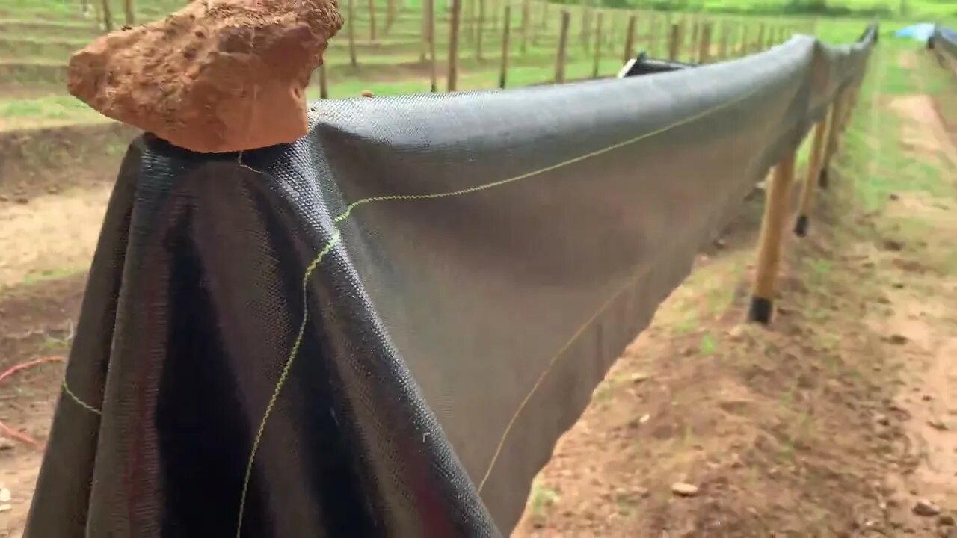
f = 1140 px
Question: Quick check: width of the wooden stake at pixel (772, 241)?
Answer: Approx. 0.073 m.

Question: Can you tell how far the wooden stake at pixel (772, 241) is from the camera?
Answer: Approx. 3.932 m.

